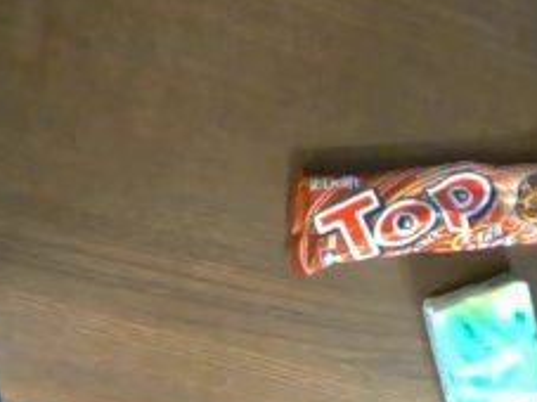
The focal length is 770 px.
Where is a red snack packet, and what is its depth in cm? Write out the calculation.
Pixel: (455, 206)
Edges: (454, 163), (461, 248)
Apparent span = √((461 - 454)² + (248 - 163)²) = 85 px
Physical span ≈ 4.3 cm
Distance = focal length · physical span / apparent span = 770 · 4.3 / 85 = 39.0 cm
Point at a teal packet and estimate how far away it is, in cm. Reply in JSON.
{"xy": [481, 320], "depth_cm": 38.9}
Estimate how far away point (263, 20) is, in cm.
39.4
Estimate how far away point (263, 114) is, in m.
0.394
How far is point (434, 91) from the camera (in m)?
0.407
